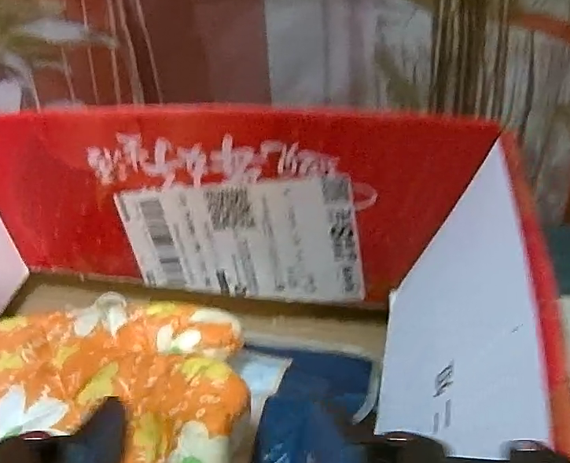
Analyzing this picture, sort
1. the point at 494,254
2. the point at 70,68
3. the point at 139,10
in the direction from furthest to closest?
the point at 70,68 > the point at 139,10 > the point at 494,254

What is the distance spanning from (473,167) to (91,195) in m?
0.203

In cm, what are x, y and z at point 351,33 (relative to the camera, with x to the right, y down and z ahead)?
(5.9, -16.7, 47.7)

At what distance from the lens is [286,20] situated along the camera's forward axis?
0.481 m

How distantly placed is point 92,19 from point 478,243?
417mm

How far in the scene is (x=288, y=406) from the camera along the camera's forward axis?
225 millimetres

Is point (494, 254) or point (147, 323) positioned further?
point (147, 323)

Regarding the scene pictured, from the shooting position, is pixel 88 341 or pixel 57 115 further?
pixel 57 115

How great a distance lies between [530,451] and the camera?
8.8 cm

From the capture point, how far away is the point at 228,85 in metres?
0.531

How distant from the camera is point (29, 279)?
0.361m

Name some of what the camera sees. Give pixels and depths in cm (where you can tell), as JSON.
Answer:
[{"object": "box", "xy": [231, 124], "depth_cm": 27.9}, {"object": "blue cloth", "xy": [294, 405]}]

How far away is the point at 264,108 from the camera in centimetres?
27.4

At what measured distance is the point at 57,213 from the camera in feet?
1.084

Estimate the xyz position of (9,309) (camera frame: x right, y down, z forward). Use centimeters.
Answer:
(-17.4, 4.8, 34.3)

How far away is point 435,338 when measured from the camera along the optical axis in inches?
9.29

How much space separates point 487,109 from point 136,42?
0.319 m

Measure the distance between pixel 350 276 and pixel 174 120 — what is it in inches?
4.79
